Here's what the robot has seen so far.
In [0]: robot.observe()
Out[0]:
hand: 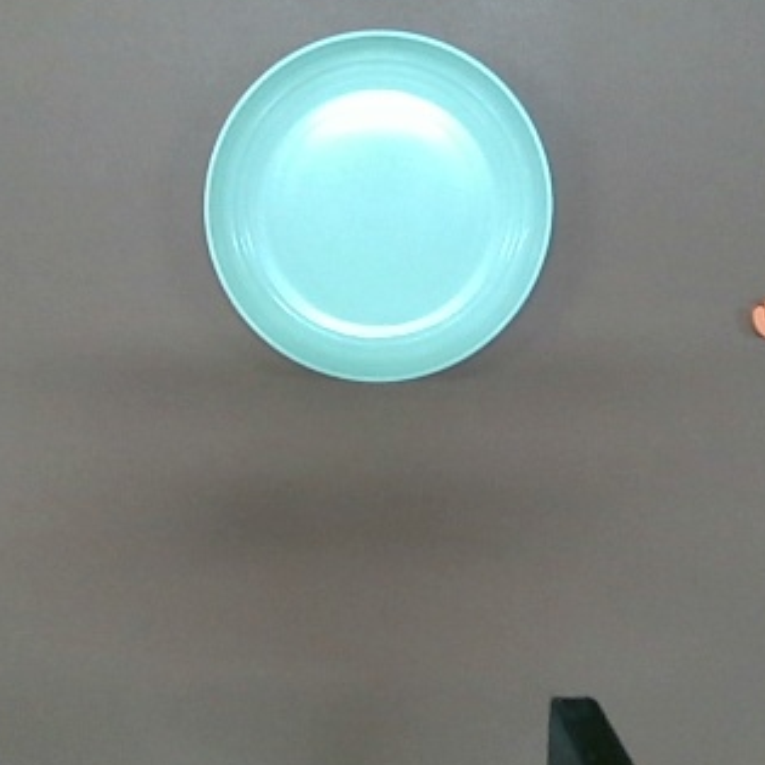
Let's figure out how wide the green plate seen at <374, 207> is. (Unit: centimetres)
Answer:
Close to 19.9 cm.
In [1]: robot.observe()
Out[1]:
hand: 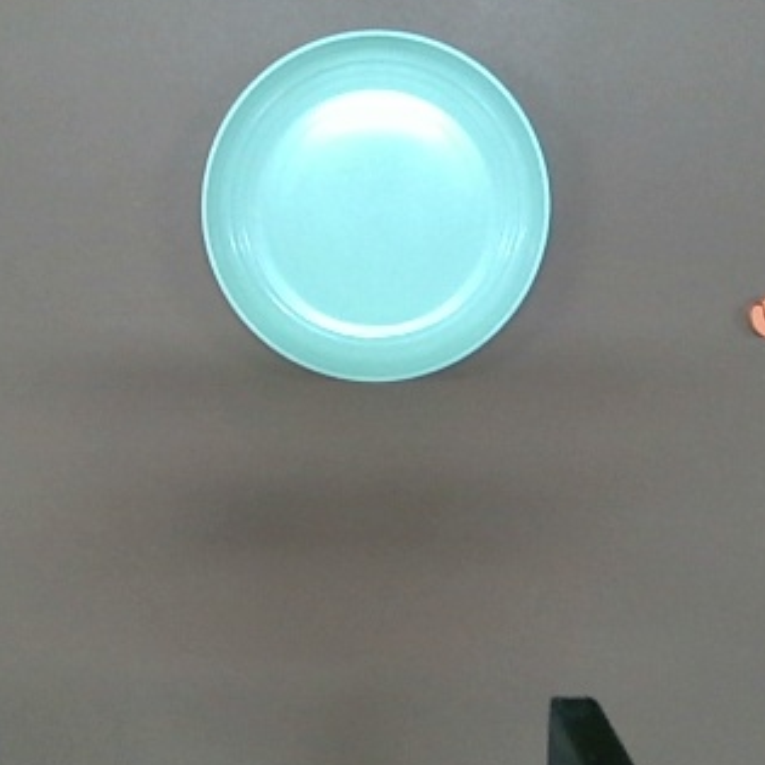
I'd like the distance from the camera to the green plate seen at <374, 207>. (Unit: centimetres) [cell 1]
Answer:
That's 55.4 cm.
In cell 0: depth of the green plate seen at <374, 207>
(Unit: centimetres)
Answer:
Somewhere near 55.4 cm.
